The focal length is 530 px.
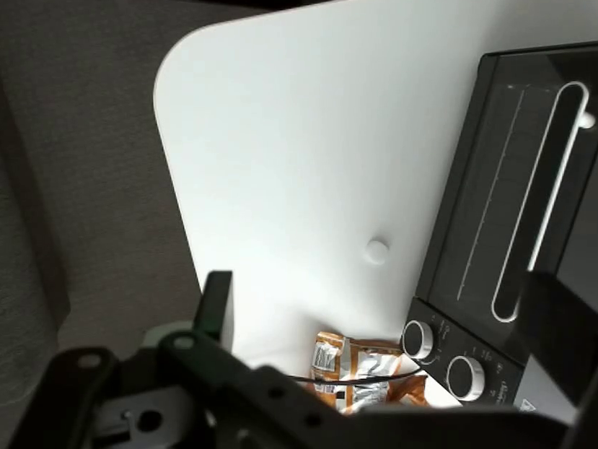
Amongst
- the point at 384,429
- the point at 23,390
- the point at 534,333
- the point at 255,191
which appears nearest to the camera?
the point at 384,429

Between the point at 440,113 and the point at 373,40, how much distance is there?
0.12m

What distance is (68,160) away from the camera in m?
1.26

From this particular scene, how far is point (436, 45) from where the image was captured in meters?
0.62

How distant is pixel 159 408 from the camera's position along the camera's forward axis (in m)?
0.11

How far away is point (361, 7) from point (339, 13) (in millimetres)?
25

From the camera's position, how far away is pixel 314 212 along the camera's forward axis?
63.2cm

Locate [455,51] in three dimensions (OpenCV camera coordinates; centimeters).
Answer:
(18.0, -19.9, 62.1)

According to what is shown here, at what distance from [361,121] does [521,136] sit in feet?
0.56

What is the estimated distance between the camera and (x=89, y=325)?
4.507 feet

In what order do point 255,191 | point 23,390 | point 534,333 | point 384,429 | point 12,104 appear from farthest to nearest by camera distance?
point 12,104 → point 23,390 → point 255,191 → point 534,333 → point 384,429

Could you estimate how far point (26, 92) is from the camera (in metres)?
1.21

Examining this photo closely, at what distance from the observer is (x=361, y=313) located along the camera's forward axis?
26.56 inches

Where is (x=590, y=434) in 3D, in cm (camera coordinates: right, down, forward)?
(4.4, 3.2, 8.2)

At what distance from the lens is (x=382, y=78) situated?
61.1 cm

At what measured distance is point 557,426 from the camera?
96 mm

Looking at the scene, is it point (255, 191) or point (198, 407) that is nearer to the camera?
point (198, 407)

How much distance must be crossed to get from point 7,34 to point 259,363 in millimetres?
995

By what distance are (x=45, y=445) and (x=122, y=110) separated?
4.195 feet

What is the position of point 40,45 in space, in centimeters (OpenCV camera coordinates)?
(-59.1, -40.8, 119.0)

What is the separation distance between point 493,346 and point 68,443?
1.676 feet

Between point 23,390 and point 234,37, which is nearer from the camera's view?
point 234,37

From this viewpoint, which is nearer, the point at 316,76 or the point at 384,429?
the point at 384,429
